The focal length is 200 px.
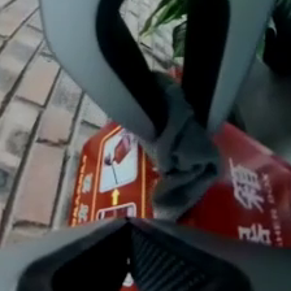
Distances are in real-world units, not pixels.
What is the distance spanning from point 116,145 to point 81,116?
6.46 inches

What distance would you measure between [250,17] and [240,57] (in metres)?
0.02

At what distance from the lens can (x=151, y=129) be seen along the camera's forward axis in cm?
11.1

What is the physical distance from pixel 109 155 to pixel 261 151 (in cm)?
21.1

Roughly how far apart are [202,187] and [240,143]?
134 millimetres

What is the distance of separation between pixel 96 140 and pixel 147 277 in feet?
0.65

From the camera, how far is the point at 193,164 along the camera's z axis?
112mm

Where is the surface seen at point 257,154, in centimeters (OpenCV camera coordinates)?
(15.0, 1.4, 25.0)

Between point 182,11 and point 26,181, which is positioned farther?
point 182,11

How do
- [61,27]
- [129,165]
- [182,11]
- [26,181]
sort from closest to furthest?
[61,27], [129,165], [26,181], [182,11]

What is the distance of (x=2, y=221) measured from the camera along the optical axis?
20.2 cm

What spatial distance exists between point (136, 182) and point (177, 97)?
0.261 feet

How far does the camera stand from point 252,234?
16.5cm

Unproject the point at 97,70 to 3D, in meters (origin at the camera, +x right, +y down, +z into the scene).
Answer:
(-0.023, -0.036, 0.088)

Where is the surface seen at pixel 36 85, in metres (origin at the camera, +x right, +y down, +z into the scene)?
(-0.191, -0.105, 0.301)

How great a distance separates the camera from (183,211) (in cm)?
12.4

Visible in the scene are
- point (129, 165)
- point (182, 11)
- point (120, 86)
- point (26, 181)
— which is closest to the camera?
point (120, 86)

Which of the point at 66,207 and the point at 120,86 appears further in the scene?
the point at 66,207

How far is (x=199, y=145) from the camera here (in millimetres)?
111

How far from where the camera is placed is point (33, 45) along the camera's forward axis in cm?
32.2

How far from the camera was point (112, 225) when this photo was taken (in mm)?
87

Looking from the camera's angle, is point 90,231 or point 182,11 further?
point 182,11

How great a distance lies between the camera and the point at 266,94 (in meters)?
0.70
